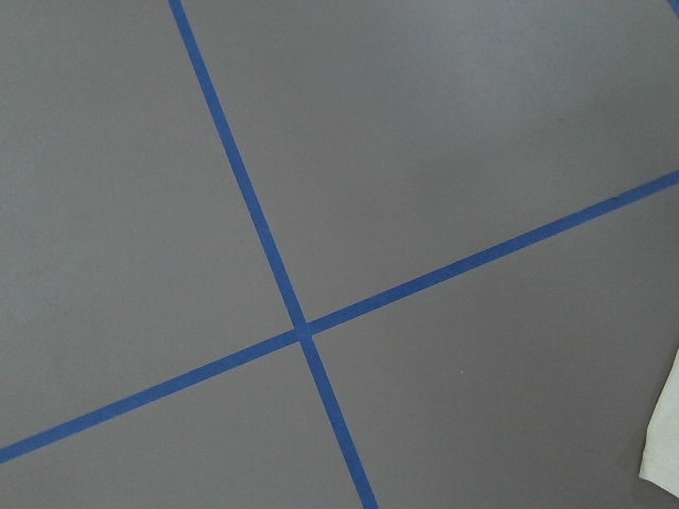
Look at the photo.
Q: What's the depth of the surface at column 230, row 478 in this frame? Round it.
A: 14 inches.
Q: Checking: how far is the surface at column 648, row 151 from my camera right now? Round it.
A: 15 inches.
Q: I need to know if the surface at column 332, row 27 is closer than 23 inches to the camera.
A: Yes.
